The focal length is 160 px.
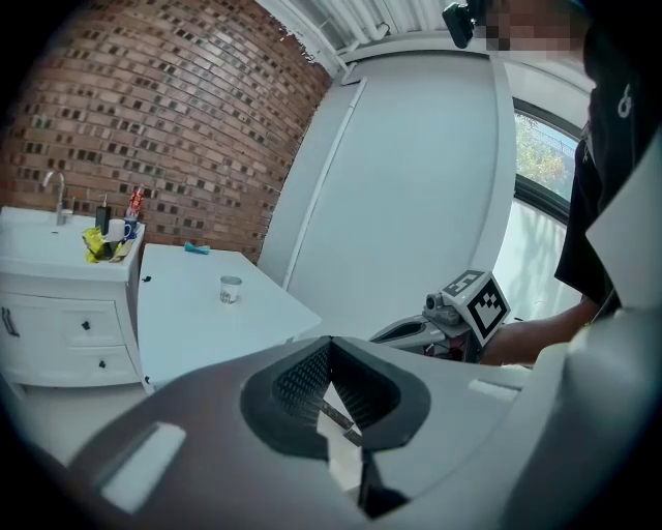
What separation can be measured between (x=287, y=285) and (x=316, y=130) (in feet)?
3.978

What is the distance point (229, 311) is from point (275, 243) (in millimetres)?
767

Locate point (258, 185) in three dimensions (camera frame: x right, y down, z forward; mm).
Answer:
(-535, -554, 1009)

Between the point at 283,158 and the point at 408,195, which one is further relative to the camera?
the point at 283,158

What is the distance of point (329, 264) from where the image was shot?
2.939 feet

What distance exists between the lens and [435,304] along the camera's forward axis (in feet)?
0.616

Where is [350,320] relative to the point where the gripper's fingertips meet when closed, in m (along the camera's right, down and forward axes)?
(0.090, 0.261, 0.701)

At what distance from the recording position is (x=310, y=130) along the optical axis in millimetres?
1057

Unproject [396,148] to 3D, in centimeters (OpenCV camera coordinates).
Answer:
(35.5, -62.4, 71.2)

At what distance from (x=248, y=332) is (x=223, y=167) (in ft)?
3.205

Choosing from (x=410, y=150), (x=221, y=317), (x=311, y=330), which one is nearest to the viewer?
(x=221, y=317)

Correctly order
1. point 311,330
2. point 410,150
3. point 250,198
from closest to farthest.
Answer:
point 410,150 < point 311,330 < point 250,198

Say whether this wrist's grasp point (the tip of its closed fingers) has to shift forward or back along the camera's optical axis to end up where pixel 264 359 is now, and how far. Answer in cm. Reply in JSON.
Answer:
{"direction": "back", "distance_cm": 3.9}

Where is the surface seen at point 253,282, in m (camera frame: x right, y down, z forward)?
(-0.385, 0.099, 0.723)

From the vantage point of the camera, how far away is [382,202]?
2.465 ft

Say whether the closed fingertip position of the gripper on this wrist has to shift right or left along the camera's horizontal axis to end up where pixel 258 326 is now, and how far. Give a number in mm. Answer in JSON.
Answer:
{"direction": "left", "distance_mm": 246}

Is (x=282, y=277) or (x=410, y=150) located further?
(x=282, y=277)

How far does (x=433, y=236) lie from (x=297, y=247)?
78.1 centimetres

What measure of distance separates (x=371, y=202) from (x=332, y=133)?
66.3cm

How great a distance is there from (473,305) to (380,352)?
134 millimetres

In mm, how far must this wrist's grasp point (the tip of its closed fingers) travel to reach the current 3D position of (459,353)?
168

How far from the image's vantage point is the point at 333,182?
91.3cm

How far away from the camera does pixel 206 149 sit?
2.104 feet

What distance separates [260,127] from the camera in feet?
2.666

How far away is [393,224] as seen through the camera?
0.719 metres

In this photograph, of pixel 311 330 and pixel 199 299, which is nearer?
pixel 199 299

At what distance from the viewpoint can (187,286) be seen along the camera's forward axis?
1.489ft
